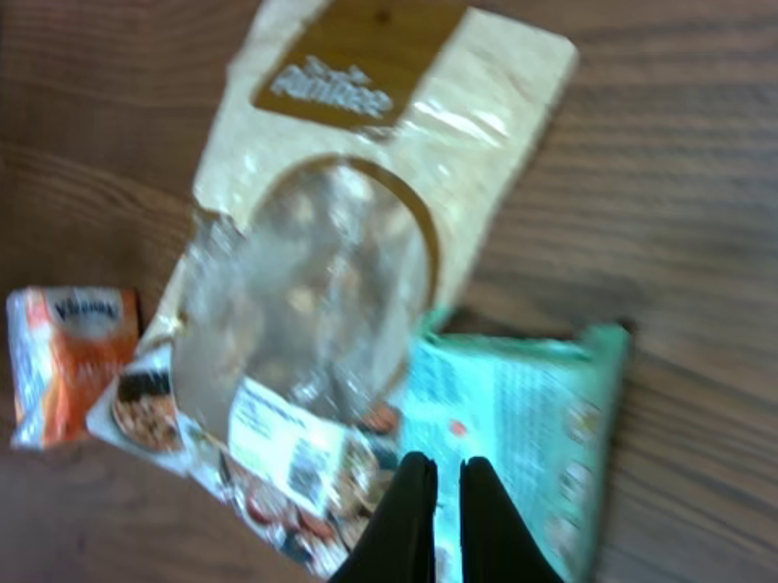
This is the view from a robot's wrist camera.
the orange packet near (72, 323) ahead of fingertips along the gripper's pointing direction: 148mm.
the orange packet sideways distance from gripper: Left: 188mm.
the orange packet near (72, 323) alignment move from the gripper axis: Left: 188mm, down: 48mm.
